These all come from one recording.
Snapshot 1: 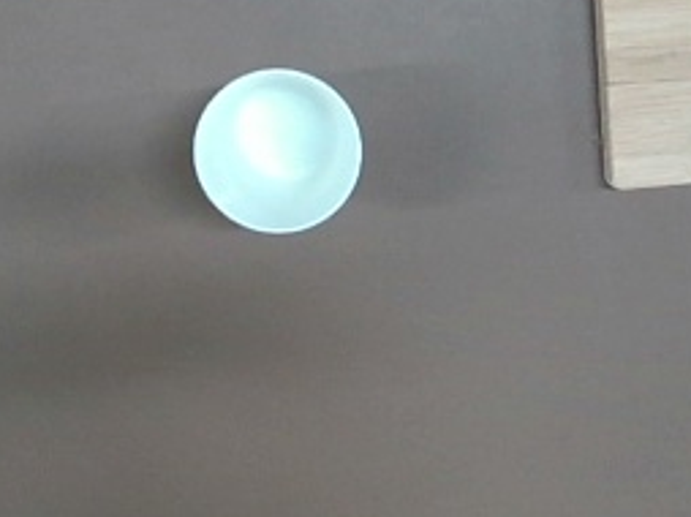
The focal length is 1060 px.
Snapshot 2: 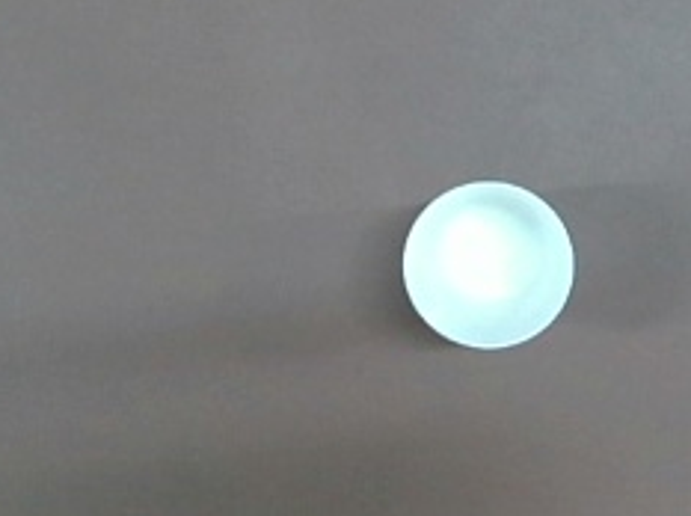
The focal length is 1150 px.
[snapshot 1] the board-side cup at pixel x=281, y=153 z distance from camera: 21.4 inches
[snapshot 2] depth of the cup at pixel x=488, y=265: 22.5 inches
